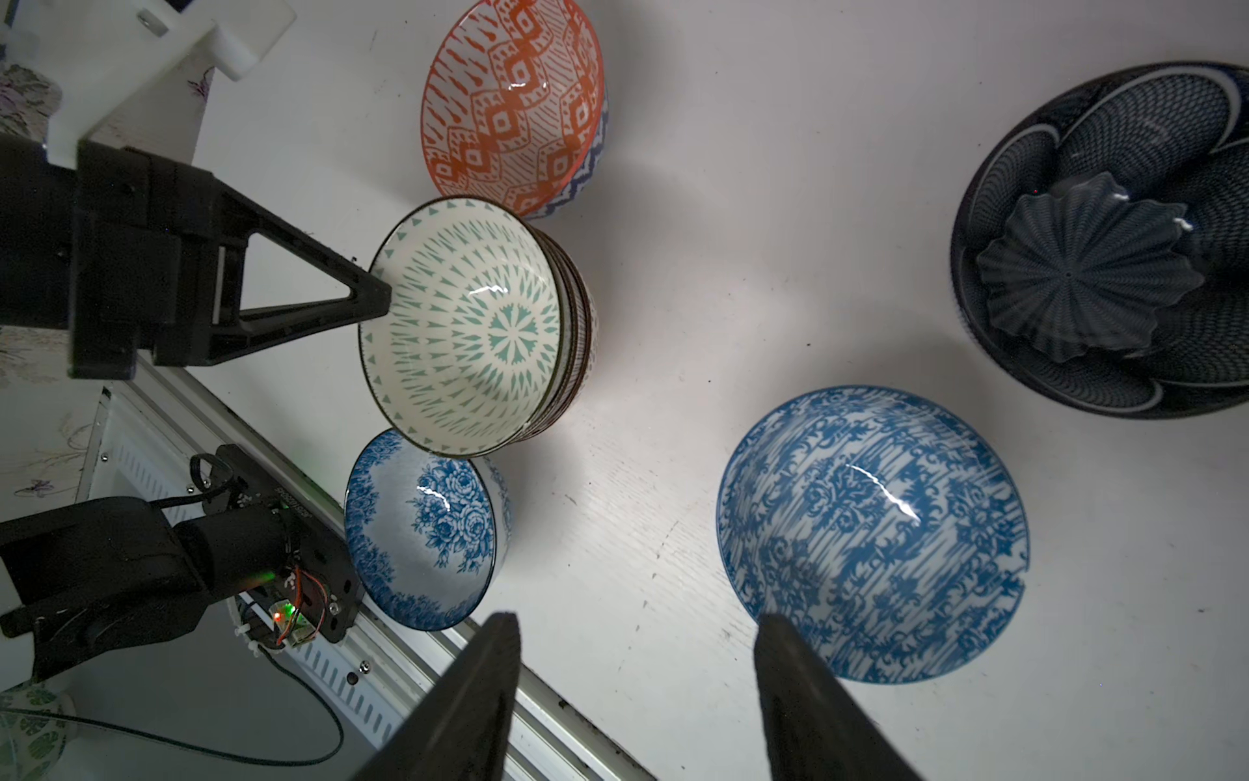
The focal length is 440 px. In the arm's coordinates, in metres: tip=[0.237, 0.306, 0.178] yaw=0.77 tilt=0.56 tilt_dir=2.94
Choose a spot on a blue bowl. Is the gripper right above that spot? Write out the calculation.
Blue bowl: pixel (872, 534)
Spot straight below the gripper: (710, 504)
Gap right in the image ≈ 0.075 m
Gap up in the image ≈ -0.019 m
Image right, in the arm's axes = (cos(yaw), sin(yaw)) = (cos(0.77), sin(0.77)) = (0.718, 0.696)
Image up, in the arm's axes = (-sin(yaw), cos(yaw)) = (-0.696, 0.718)
Move = gap right * image right + gap up * image up = 0.075 * (0.718, 0.696) + (-0.019) * (-0.696, 0.718) = (0.067, 0.039) m
New position = tip + move = (0.237, 0.306) + (0.067, 0.039) = (0.304, 0.345) m
Length of the move = sqrt(0.067^2 + 0.039^2) = 0.078 m
Lined up (within 0.02 m)? 0.078 >= 0.02, so no
